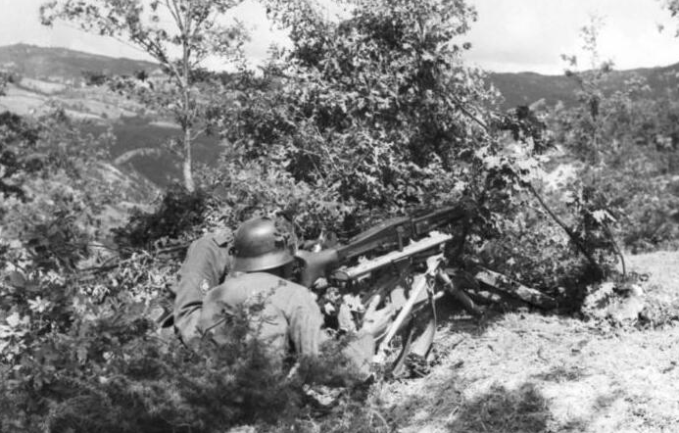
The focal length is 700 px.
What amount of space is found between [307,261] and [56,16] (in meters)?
20.8

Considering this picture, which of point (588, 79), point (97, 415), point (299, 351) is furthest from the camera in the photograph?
point (588, 79)

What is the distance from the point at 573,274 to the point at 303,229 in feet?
9.20

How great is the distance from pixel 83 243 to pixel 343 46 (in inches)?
171

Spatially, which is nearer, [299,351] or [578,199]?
[299,351]

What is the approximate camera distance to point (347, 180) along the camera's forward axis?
24.0 ft

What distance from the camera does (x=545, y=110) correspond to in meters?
7.18

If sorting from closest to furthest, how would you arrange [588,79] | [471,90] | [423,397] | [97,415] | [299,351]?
[97,415]
[299,351]
[423,397]
[471,90]
[588,79]

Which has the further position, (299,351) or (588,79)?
(588,79)

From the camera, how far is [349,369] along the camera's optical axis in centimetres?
405

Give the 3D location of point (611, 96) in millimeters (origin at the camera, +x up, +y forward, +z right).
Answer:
(6949, 40268, 15772)

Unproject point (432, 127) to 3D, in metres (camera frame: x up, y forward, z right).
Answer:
(1.05, 8.26, 1.10)

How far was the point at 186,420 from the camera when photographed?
3537 millimetres

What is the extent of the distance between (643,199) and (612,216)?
18.4 metres

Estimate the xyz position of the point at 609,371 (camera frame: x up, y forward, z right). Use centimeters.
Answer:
(-118, 530, 205)

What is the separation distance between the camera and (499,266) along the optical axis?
305 inches

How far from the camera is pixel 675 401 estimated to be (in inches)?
184

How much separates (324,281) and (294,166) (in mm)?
2323

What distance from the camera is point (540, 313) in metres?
7.25

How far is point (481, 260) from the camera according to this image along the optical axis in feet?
25.4

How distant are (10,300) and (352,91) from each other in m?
4.63

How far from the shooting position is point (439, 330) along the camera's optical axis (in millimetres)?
7080

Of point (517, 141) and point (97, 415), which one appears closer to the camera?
point (97, 415)
